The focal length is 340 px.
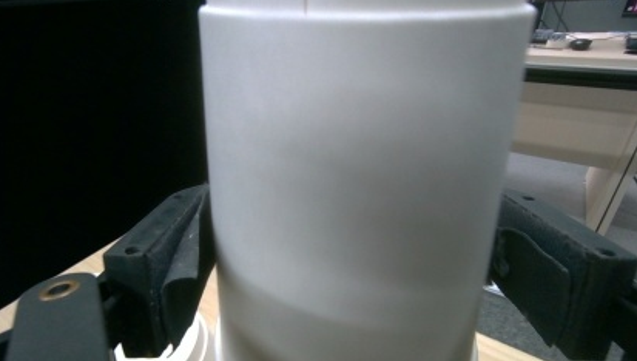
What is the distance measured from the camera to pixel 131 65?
73.9 centimetres

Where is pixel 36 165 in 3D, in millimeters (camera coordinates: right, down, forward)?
(-525, -27, 614)

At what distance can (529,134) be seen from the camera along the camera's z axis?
1.437m

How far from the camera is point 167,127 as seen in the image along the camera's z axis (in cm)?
83.1

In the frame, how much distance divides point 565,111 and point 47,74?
1.646m

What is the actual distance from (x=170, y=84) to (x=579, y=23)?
2078 millimetres

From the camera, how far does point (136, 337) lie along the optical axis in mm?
67

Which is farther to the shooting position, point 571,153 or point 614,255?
point 571,153

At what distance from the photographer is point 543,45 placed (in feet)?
4.482

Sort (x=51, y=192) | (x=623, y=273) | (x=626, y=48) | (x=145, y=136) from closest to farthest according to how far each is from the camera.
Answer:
(x=623, y=273)
(x=51, y=192)
(x=145, y=136)
(x=626, y=48)

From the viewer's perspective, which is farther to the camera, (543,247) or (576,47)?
(576,47)

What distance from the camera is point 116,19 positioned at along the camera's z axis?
2.297 ft

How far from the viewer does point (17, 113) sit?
1.917 ft

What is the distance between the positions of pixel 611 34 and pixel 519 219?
1.908 meters

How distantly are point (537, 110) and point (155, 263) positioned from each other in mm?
1635

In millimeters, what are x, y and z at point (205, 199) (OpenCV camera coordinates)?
(-30, 5, 88)

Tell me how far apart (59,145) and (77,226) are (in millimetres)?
167

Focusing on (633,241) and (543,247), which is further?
(633,241)

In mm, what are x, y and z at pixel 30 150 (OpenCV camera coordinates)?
(-527, -55, 603)

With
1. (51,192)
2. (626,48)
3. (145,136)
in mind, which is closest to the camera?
(51,192)

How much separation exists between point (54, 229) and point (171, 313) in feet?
2.498

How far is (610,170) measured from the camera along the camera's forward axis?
4.436 feet

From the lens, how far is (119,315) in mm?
64
